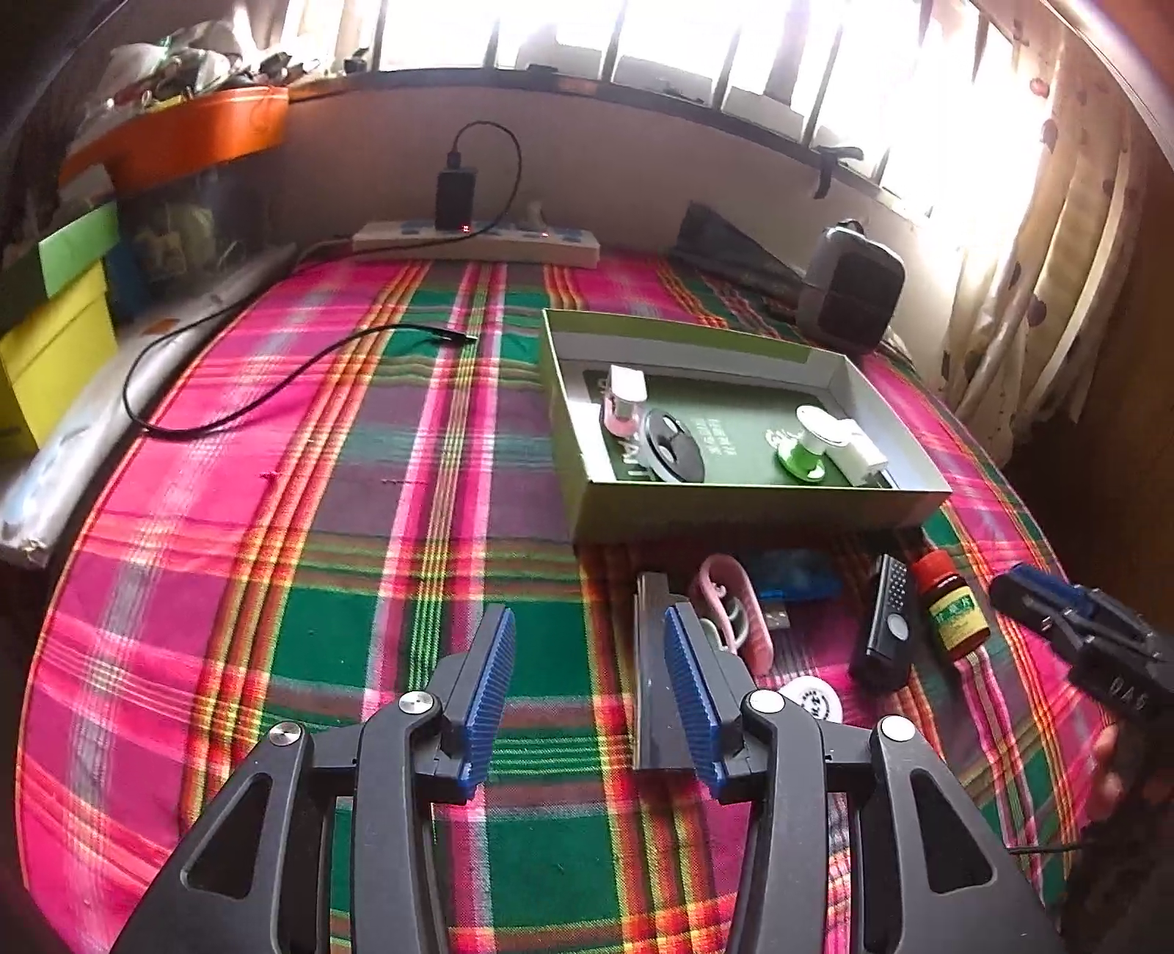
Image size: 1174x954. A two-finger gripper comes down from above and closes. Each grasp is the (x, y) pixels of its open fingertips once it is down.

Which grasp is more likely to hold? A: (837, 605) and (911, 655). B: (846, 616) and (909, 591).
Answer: A

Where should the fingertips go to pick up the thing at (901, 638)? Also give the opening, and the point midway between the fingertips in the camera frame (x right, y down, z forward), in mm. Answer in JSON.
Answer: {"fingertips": [[815, 596], [927, 666]], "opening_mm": 74, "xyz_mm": [132, 61, 168]}

